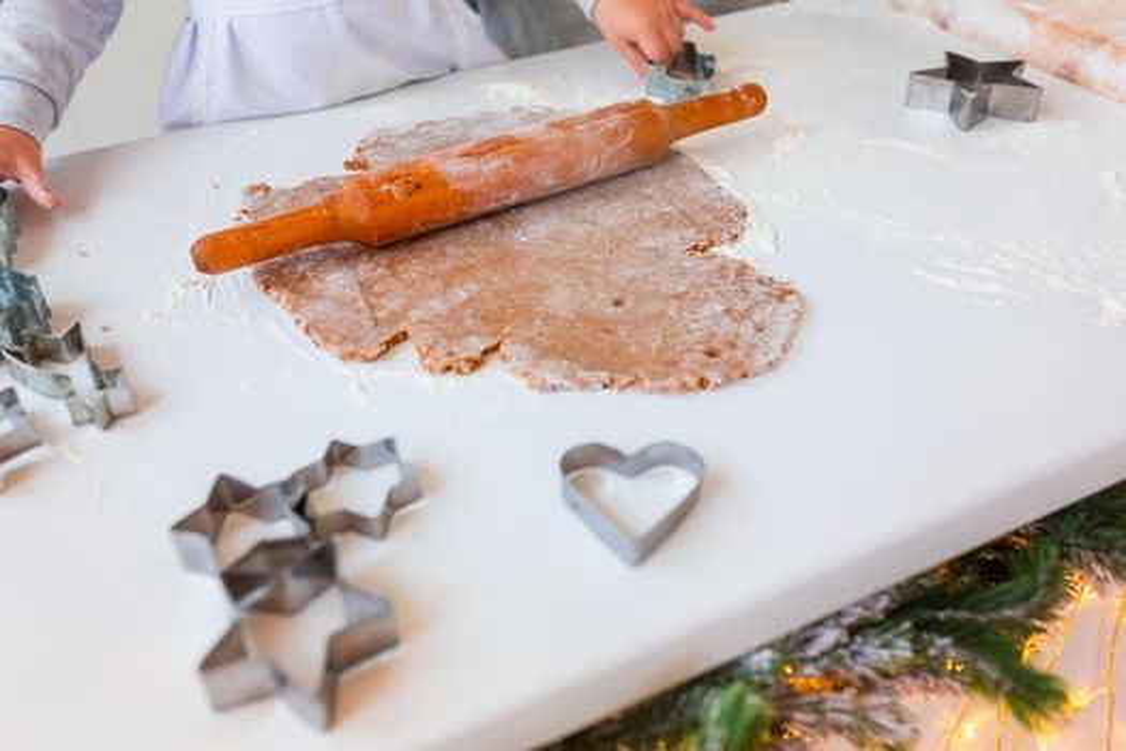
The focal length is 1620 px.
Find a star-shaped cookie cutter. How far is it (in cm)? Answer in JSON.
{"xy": [269, 679], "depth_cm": 67.8}
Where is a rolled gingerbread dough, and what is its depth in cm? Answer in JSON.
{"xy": [545, 277], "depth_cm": 92.4}
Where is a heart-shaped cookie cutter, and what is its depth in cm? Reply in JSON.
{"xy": [629, 470], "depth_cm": 78.3}
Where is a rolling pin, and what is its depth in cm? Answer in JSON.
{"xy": [479, 179], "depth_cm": 95.8}
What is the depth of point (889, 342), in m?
0.86
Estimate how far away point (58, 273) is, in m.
0.94
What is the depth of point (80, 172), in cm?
106.9
